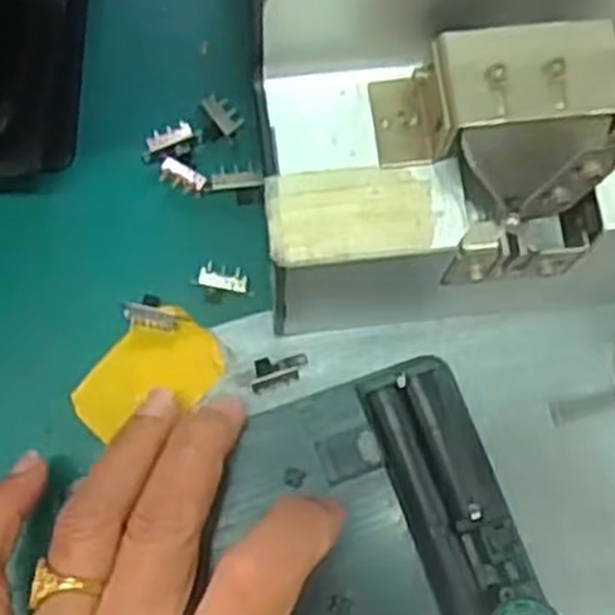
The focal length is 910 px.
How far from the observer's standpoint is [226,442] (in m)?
0.272

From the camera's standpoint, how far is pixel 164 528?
0.812 feet

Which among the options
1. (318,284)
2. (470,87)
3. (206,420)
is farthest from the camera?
(318,284)

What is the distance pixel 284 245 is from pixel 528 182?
0.066 m

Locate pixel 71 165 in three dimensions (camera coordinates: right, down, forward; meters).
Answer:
(-0.083, -0.050, 0.318)

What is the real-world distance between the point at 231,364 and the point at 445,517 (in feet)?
0.270

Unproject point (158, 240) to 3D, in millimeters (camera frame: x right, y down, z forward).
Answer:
(-51, -23, 308)

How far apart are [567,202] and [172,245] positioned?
5.31 inches

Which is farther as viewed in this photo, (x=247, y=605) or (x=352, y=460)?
(x=352, y=460)

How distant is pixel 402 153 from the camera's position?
0.237 m

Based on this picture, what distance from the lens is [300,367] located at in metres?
0.296

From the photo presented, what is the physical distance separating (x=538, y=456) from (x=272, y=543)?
107mm

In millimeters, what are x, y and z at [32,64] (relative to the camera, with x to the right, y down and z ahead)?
(-84, -74, 274)

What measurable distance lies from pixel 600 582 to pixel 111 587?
15.2cm

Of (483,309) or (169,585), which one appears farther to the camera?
(483,309)

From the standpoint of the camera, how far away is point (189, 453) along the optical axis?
0.265m

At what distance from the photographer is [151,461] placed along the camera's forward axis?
26.5 centimetres

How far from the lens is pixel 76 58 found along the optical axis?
1.050 feet

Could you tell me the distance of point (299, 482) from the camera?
0.286 m

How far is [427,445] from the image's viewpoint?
284mm

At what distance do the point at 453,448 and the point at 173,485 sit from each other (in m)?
0.089

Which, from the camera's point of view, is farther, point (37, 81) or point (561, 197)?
point (37, 81)

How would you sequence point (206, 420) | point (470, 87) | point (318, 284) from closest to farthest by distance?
point (470, 87), point (206, 420), point (318, 284)
